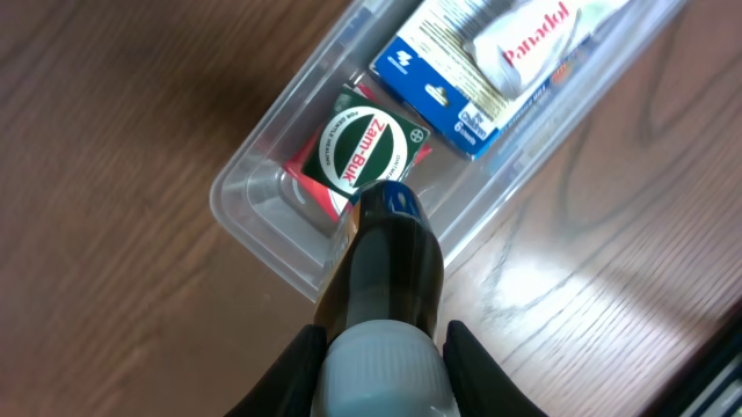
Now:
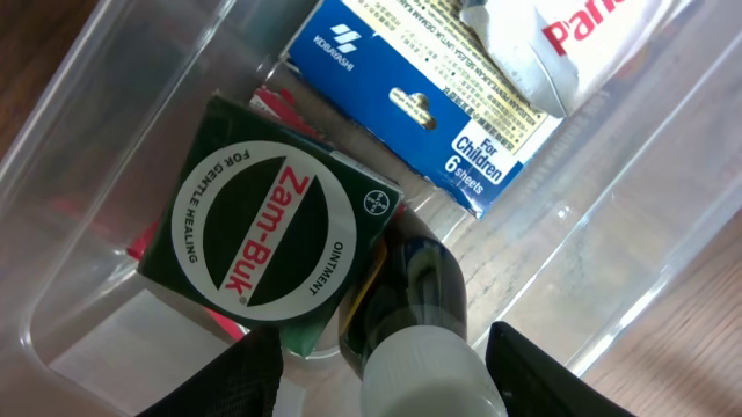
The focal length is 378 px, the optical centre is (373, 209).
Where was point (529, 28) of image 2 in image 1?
[496, 54]
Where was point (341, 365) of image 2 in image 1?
hidden
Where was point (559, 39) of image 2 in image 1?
[510, 59]
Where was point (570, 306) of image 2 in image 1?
[542, 230]
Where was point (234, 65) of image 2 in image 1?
[337, 76]
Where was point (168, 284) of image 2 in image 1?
[315, 175]
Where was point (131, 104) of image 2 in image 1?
[280, 98]
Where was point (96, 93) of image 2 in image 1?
[262, 91]
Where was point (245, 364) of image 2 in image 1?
on the gripper
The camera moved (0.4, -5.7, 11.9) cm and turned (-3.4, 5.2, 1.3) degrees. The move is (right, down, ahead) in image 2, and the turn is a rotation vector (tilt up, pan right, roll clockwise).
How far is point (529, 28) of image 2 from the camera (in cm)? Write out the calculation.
In image 1: (496, 54)
Lens distortion: small
Corrected for the turn = (496, 54) rotated by (3.4, -5.2, -1.3) degrees = (458, 29)
Parallax in x = 458 - 529 = -71 px
Pixels from centre = 458 - 373 = 85 px
Depth = (focal length × move right - pixels from centre × move ahead) / parallax = (378 × 0.4 - 85 × 11.9) / (-71) = (151.2 - 1011.5) / (-71) = -860.3 / (-71) = 12.1 cm
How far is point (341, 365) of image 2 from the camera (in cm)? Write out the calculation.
In image 1: hidden, so can't triangulate
Depth ≈ 19.9 cm
